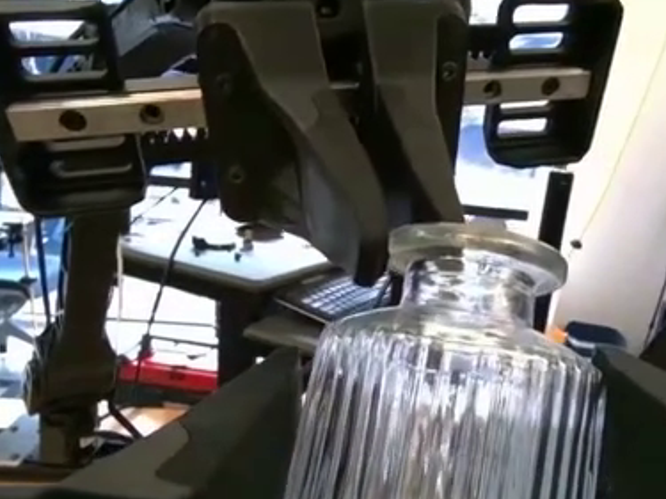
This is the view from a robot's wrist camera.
Question: Check which of the spot at pixel (498, 71) and the spot at pixel (324, 475) is farther from the camera.
Answer: spot at pixel (498, 71)

Question: The spot at pixel (659, 146) — depth? (Unit: millimeters)
Answer: 2670

Question: Looking from the camera, how much further away is the spot at pixel (636, 150) than the spot at pixel (441, 309)? (Unit: millimeters)
Answer: 2576

Question: Would the spot at pixel (437, 22) be more than 60 mm from the camera in this shot?
Answer: Yep.

